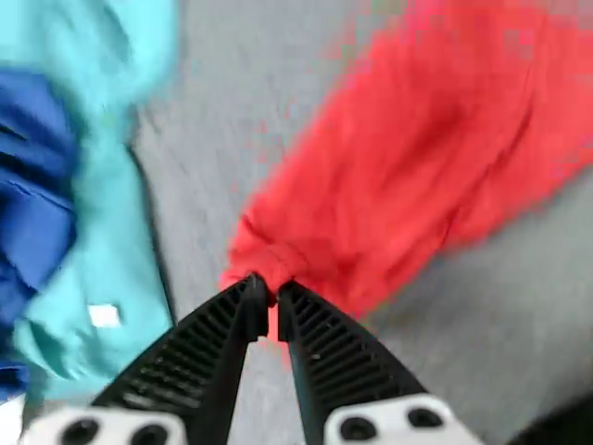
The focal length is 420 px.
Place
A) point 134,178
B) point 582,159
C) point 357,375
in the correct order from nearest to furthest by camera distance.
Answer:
point 357,375
point 582,159
point 134,178

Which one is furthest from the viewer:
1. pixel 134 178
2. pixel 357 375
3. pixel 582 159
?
pixel 134 178

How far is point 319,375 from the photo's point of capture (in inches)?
3.51

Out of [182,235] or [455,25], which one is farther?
[182,235]

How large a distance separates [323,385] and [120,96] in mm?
272

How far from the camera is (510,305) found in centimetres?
25.1

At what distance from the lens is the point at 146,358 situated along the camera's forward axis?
0.302ft

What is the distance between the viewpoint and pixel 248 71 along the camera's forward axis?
284 mm

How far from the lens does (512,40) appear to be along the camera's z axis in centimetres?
23.2

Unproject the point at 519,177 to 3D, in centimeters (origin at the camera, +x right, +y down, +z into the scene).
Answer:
(12.5, -2.1, 22.8)

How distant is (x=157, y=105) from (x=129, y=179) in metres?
0.06

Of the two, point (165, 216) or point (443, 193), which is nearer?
point (443, 193)

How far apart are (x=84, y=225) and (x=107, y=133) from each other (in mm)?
65

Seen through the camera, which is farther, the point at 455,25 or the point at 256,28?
the point at 256,28

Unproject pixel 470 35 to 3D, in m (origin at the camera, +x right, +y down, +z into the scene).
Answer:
(0.102, -0.100, 0.234)

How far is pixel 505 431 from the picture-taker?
24.7cm

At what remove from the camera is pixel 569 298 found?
24.7 centimetres

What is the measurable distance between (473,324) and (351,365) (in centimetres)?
19.2

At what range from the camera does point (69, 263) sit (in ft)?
0.85

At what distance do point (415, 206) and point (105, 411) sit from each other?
191mm

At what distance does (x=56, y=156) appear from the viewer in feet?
0.91

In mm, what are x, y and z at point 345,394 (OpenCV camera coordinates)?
(12, 35, 84)

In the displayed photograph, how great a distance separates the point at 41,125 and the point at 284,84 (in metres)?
0.17
